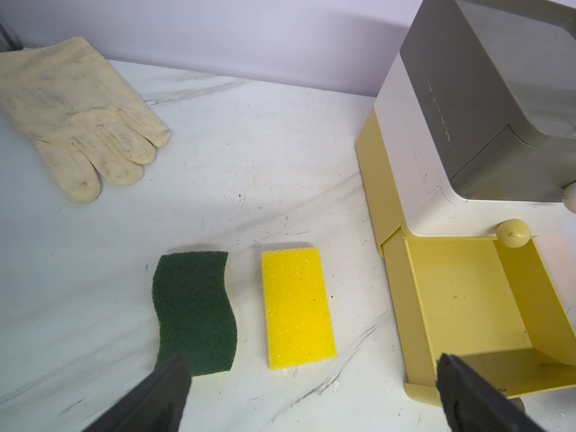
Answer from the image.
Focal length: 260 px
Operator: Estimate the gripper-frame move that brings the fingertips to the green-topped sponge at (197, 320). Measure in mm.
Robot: Move 114 millimetres to the left, 100 millimetres down and 117 millimetres forward.
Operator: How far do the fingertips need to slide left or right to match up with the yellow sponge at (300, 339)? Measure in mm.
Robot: 16 millimetres to the left or so.
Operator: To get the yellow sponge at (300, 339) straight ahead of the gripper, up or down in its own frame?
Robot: In the tool frame, pointing straight at the yellow sponge at (300, 339) requires the gripper to move down.
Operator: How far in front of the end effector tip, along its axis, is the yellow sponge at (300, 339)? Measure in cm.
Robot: Approximately 12.1 centimetres.
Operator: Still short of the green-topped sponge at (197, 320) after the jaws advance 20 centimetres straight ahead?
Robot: No
